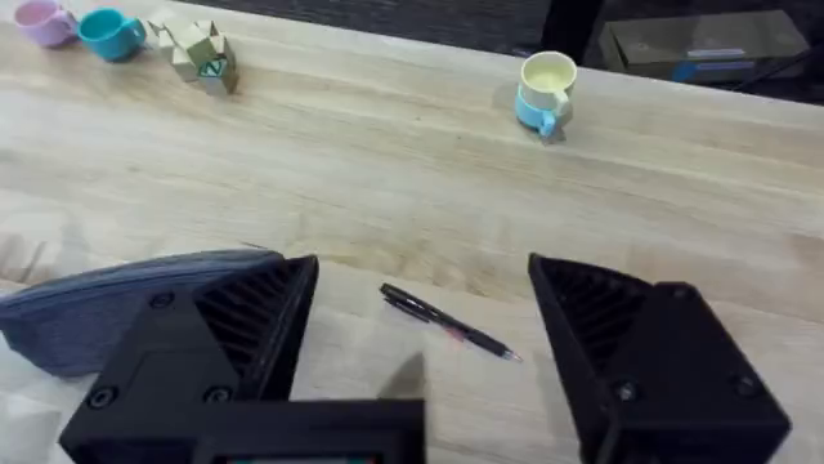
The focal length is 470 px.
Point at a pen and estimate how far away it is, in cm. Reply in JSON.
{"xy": [449, 324], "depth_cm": 43.2}
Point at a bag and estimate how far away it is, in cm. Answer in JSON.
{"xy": [117, 303], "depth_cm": 37.1}
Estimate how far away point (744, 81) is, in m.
1.676
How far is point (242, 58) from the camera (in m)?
0.590
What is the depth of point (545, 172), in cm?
51.0
